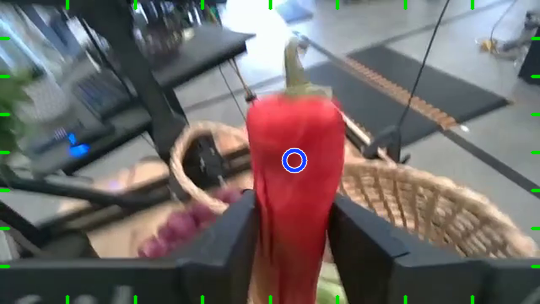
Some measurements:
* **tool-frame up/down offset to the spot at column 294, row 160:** up 1.0 inches
